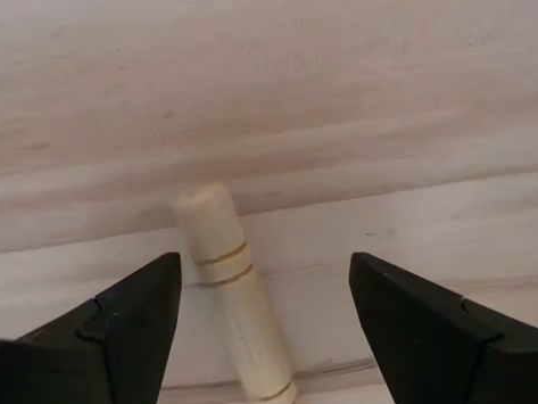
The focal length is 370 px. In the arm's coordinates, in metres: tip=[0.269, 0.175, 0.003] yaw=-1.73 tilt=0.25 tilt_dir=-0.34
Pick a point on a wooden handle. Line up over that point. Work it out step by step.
Wooden handle: at (210, 225)
Spot straight below the gripper: (265, 263)
Error right in the picture ≈ -0.016 m
Error up in the picture ≈ 0.014 m
Picture right, in the arm's axes = (cos(yaw), sin(yaw)) = (cos(-1.73), sin(-1.73)) = (-0.159, -0.987)
Picture up, in the arm's axes = (-sin(yaw), cos(yaw)) = (0.987, -0.159)
Move = error right × picture right + error up × picture up = -0.016 × (-0.159, -0.987) + 0.014 × (0.987, -0.159) = (0.016, 0.014) m
Target = tip + move = (0.269, 0.175) + (0.016, 0.014) = (0.285, 0.189) m
Distance to move = √(0.016² + 0.014²) = 0.021 m
Lined up before moving (within 0.02 m)? 0.021 ≥ 0.02, so no
